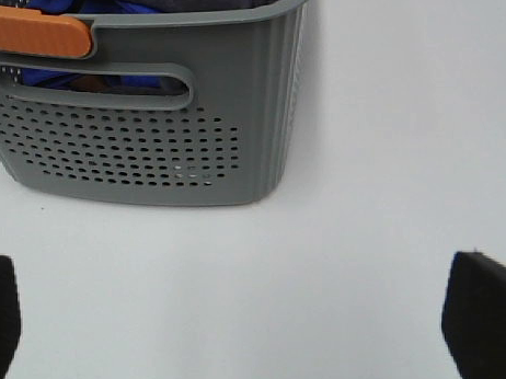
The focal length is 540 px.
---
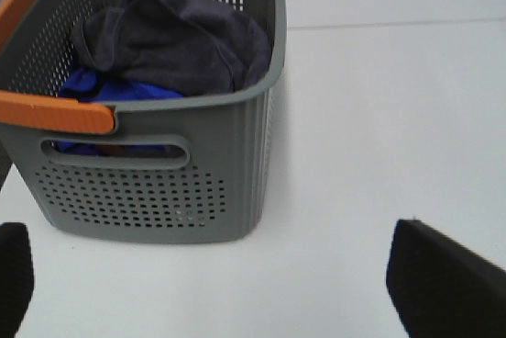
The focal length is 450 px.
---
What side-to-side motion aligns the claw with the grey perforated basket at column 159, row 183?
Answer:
4.0 centimetres to the left
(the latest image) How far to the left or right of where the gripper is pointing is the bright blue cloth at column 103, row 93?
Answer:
12.0 centimetres to the left
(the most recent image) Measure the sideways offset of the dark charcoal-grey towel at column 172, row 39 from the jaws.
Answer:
4.0 centimetres to the left
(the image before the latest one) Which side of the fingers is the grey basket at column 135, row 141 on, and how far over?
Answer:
6.2 centimetres to the left
